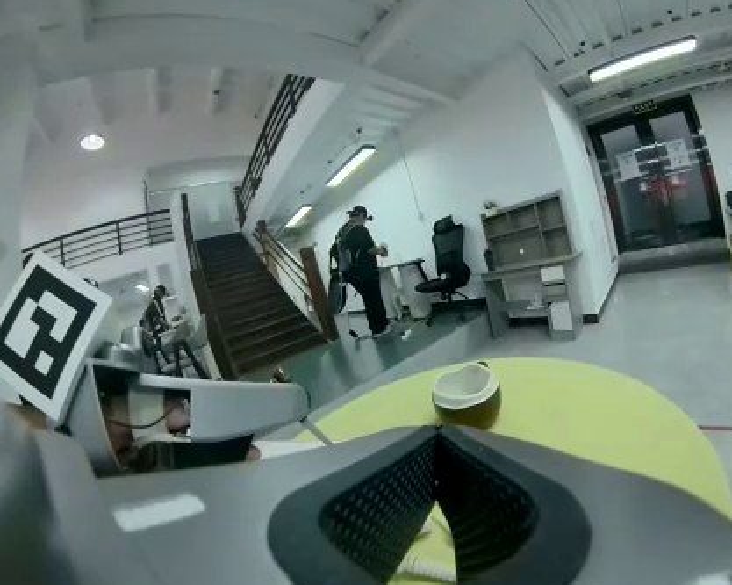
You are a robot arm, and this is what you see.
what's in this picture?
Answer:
A wide-angle view from a gripper over a round yellow-green table with a cup-like container on it, in a room with a staircase and a person standing in the back.
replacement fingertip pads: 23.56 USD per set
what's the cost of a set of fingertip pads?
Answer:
23.56 USD
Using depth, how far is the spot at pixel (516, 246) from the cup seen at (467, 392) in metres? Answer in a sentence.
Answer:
I get 2.45 m.
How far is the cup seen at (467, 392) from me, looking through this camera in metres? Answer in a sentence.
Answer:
It's roughly 0.33 m from the lens.
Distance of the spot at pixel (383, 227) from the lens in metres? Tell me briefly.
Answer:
4.03 m, roughly.
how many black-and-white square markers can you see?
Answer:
one
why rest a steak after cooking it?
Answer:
Resting lets the juices settle so less runs out when you cut it.
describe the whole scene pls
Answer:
Black gripper fingers with a textured grid surface reach over a round yellow-green table holding a brownish container with a pale inside, and a black-and-white square marker is at the left. Behind that, a dark staircase with railings goes up, and a person in dark clothes stands near a desk and a black office chair. A shelved desk unit sits against the white wall, with dark glass double doors at the right.
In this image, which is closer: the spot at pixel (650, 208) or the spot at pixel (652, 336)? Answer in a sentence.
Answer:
The spot at pixel (652, 336) is the nearer one.
